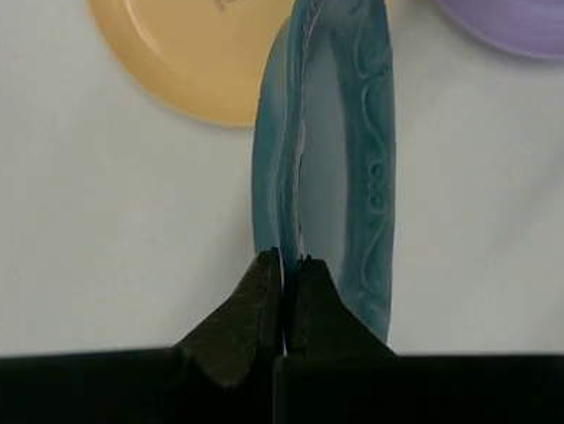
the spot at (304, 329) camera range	9.1 centimeters.
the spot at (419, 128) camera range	37.6 centimeters.
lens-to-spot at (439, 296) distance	41.7 centimeters.
